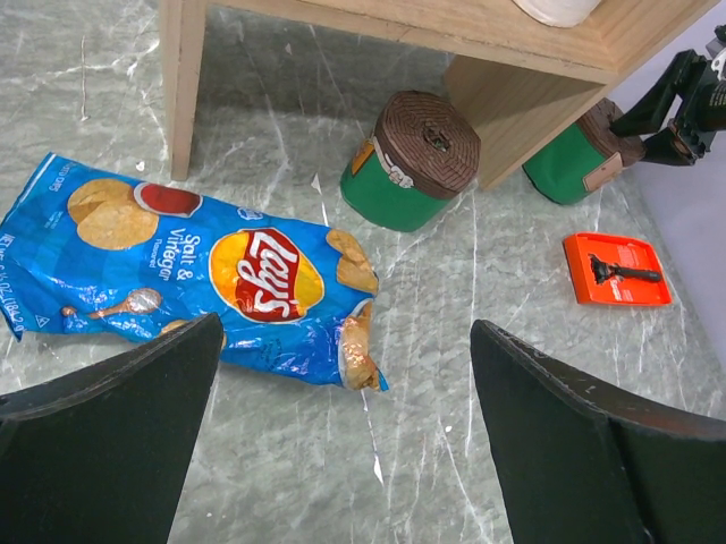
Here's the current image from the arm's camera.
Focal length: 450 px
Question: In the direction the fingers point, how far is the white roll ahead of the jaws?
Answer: Close to 35.1 centimeters.

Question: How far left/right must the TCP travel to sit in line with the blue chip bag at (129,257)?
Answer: Should be 17.5 centimeters left.

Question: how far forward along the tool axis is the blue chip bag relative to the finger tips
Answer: That'd be 14.4 centimeters.

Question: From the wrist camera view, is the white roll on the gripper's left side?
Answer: No

